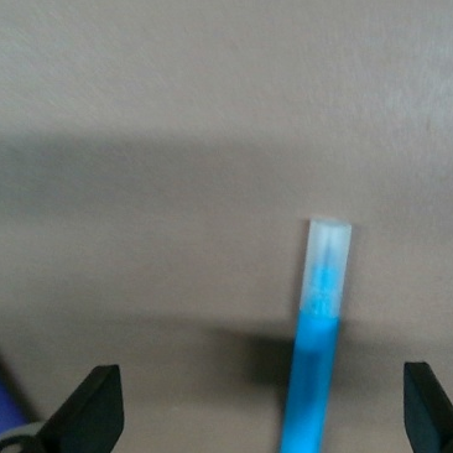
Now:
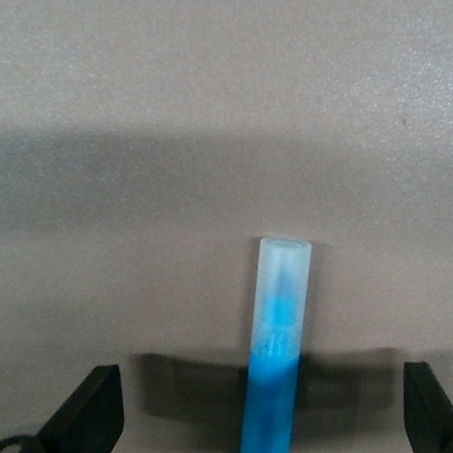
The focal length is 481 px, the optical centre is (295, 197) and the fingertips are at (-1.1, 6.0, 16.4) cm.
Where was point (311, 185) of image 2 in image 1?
[351, 177]
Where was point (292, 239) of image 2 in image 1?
[336, 220]
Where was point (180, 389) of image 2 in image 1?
[235, 350]
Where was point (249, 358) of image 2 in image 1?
[297, 320]
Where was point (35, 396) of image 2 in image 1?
[101, 350]
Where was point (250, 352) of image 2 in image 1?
[299, 314]
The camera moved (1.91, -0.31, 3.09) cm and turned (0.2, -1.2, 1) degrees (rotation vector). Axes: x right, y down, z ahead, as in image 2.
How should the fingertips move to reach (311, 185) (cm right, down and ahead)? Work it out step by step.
In image 1: (351, 177)
Lens distortion: small
Without the rotation = (351, 177) rotated by (-0.2, 1.2, -1) degrees = (361, 178)
Shift in x = 361 - 311 = 50 px
Pixels from centre = 361 - 295 = 66 px
Depth = (focal length * move right - pixels from centre * move ahead) / shift = (481 * 1.91 - 66 * 3.09) / 50 = (918.71 - 203.94) / 50 = 714.77 / 50 = 14.3 cm
Right of the camera = (x - centre x) * depth / focal length = (311 - 295) * 14.3 / 481 = 0.5 cm
Down from the camera = (y - centre y) * depth / focal length = (185 - 197) * 14.3 / 481 = -0.4 cm
Offset = (right, down, depth) - fingertips = (0.5, -0.4, 14.3) - (-1.1, 6.0, 16.4) = (1.6, -6.4, -2.1) cm
Between the fingers? no
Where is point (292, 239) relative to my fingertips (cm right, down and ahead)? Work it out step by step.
In image 1: (336, 220)
Lens distortion: small
Without the rotation = (336, 220) rotated by (-0.2, 1.2, -1) degrees = (347, 221)
Shift in x = 347 - 292 = 55 px
Pixels from centre = 347 - 295 = 52 px
Depth = (focal length * move right - pixels from centre * move ahead) / shift = (481 * 1.91 - 52 * 3.09) / 55 = (918.71 - 160.68) / 55 = 758.03 / 55 = 13.8 cm
Right of the camera = (x - centre x) * depth / focal length = (292 - 295) * 13.8 / 481 = -0.1 cm
Down from the camera = (y - centre y) * depth / focal length = (239 - 197) * 13.8 / 481 = 1.2 cm
Offset = (right, down, depth) - fingertips = (-0.1, 1.2, 13.8) - (-1.1, 6.0, 16.4) = (1.0, -4.8, -2.6) cm
Between the fingers? no
